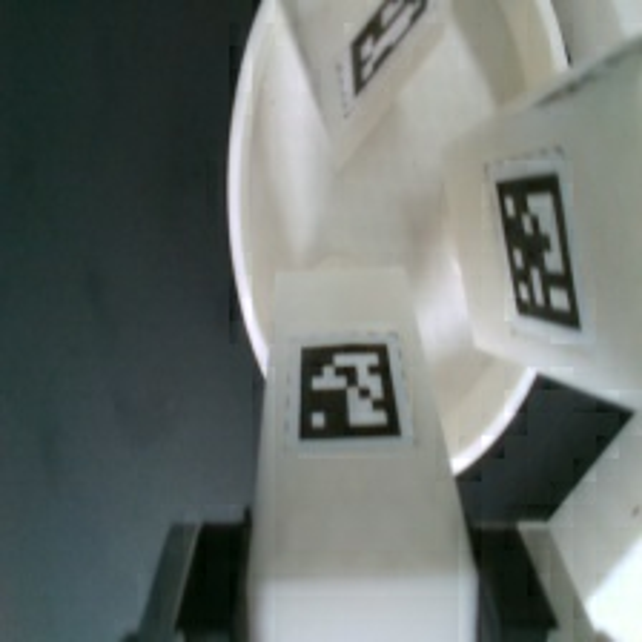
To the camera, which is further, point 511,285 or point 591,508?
point 591,508

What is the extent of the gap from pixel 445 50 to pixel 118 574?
0.164 meters

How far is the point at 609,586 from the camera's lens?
0.475ft

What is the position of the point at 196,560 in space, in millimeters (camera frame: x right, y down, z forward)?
(-22, 23, 76)

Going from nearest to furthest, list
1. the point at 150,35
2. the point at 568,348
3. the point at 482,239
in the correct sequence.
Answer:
the point at 568,348
the point at 482,239
the point at 150,35

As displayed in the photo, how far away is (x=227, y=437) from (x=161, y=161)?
62 mm

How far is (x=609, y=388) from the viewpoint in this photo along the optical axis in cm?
9.9

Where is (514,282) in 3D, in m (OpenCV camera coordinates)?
(0.050, -0.005, 0.119)

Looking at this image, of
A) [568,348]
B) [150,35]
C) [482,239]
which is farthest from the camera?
[150,35]

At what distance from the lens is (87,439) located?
0.568 ft

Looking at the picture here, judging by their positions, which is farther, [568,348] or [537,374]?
[537,374]

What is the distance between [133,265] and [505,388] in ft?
0.436

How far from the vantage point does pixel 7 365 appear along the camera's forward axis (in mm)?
170

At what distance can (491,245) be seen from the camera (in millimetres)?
125

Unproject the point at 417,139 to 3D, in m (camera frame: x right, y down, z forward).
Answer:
(0.031, -0.034, 0.154)

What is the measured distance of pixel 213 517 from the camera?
176 millimetres

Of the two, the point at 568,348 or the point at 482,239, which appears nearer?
the point at 568,348

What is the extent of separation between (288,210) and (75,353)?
85 mm

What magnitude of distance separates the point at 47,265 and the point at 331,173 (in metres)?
0.105

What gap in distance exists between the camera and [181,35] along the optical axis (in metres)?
0.158

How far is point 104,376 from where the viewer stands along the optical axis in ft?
0.559

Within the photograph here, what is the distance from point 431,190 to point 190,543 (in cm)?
10.8

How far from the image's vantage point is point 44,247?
165mm
